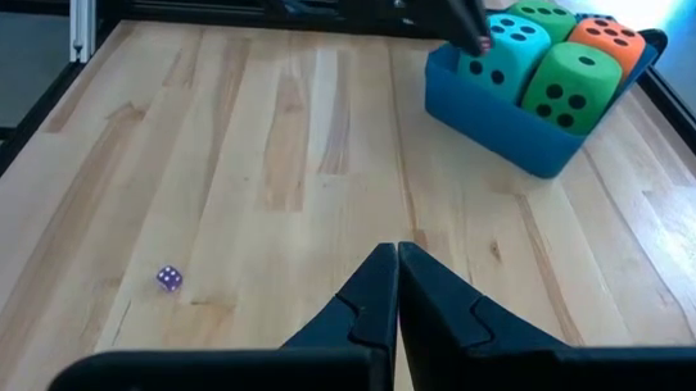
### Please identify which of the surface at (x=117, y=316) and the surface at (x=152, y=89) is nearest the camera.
surface at (x=117, y=316)

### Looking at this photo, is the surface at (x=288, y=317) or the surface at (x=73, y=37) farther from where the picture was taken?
surface at (x=73, y=37)

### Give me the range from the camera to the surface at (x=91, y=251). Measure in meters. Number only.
0.341

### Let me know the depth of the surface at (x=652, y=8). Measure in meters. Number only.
2.962

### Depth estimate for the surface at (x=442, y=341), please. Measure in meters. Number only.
0.069

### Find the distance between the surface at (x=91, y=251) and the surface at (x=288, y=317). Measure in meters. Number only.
0.169

